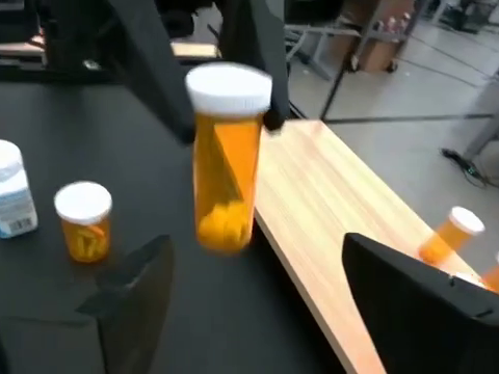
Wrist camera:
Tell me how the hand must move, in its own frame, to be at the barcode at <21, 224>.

Left: 206 mm, down: 90 mm, forward: 192 mm.

